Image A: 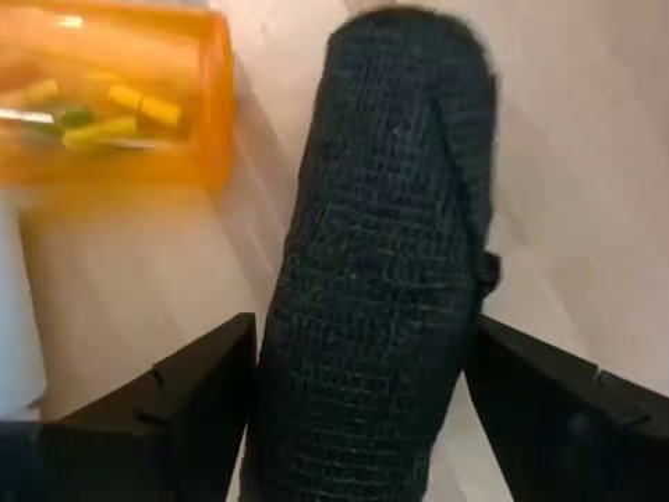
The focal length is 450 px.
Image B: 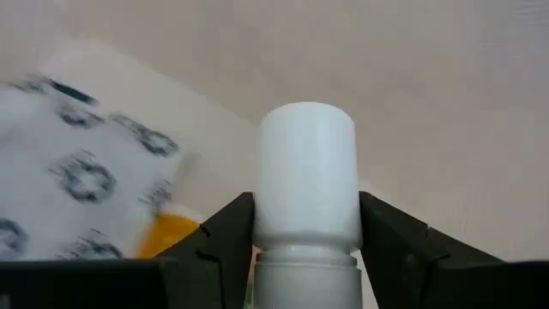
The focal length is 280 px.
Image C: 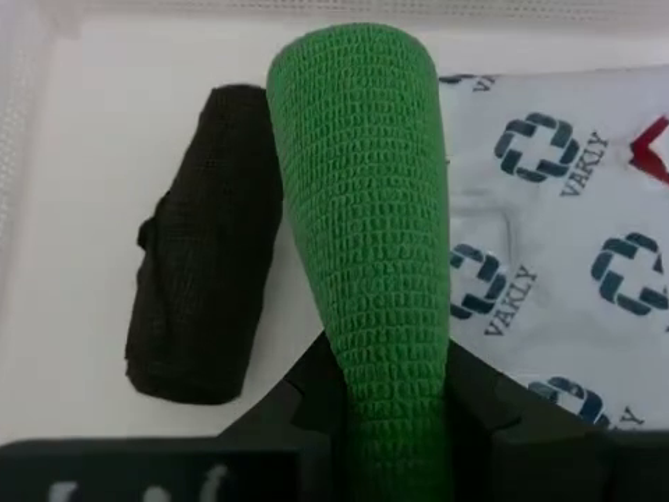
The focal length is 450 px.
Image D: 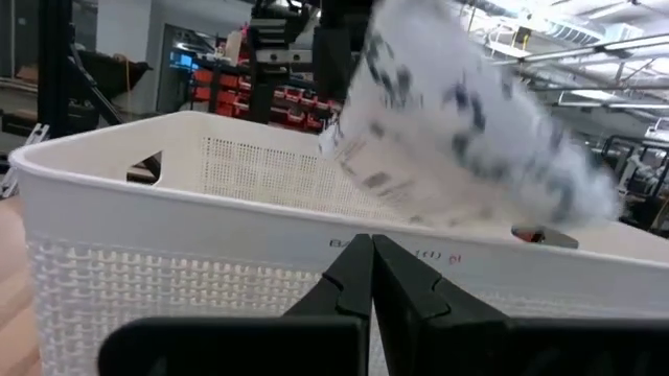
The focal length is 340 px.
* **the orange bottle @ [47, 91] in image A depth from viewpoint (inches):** 4
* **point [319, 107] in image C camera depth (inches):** 3
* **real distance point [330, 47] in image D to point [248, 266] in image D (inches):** 8
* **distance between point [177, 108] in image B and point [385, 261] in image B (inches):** 8
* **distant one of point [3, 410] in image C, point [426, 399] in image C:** point [3, 410] in image C
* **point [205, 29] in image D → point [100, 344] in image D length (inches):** 196
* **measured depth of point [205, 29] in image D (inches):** 170
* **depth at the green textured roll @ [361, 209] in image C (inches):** 3
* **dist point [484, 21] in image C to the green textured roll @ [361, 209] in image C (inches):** 6
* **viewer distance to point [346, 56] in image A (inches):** 3
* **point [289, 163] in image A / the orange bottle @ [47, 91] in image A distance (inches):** 2
